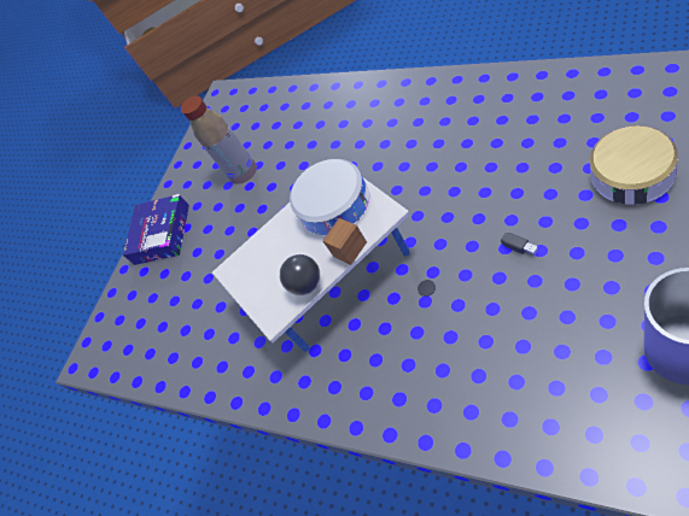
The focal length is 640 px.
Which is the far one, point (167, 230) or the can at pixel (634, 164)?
point (167, 230)
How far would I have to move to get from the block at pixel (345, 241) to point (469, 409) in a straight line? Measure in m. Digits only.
0.20
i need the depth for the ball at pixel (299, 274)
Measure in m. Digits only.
0.64
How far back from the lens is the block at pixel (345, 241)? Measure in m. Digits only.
0.65
